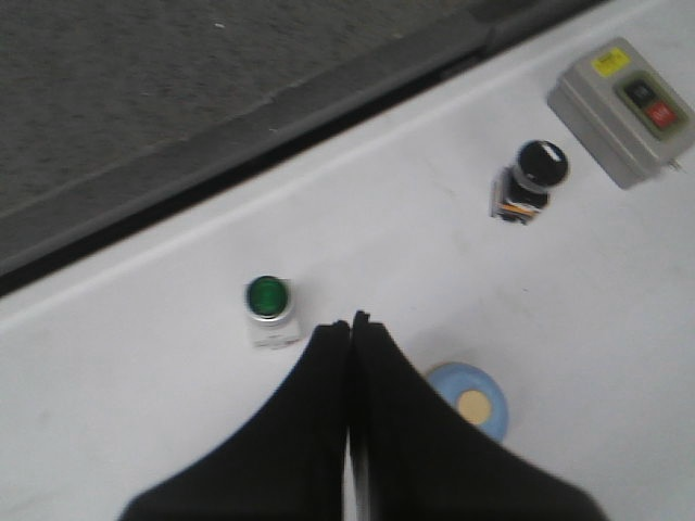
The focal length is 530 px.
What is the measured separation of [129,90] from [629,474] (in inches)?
15.56

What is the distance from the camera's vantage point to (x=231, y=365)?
35.4 cm

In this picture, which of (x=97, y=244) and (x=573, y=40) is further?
(x=573, y=40)

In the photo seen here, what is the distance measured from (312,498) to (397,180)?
36.3 centimetres

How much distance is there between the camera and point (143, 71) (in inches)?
12.52

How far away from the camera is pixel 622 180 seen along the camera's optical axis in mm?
425

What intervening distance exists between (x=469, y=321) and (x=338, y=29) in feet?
0.711

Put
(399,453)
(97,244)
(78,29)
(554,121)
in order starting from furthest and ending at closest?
(554,121), (97,244), (78,29), (399,453)

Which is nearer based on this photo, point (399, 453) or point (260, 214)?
point (399, 453)

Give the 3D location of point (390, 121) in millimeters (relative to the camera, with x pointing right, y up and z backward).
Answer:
(34, 94, -432)

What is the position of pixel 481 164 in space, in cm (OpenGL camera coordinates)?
(10.6, 5.7, -42.4)

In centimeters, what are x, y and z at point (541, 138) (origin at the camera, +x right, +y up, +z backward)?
(15.8, 8.0, -43.8)

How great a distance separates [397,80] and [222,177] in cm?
15.2

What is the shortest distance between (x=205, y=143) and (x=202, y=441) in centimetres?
18.5

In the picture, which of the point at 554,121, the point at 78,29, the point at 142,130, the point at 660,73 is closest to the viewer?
the point at 142,130

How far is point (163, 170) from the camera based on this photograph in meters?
0.320

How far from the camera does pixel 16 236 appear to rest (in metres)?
0.297

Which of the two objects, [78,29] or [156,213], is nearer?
[78,29]

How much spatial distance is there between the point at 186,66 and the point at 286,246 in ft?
0.453

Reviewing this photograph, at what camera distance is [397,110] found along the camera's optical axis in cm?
43.7

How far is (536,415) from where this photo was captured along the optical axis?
360 mm

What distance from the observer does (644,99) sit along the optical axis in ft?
1.301

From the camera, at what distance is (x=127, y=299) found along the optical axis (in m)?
0.364
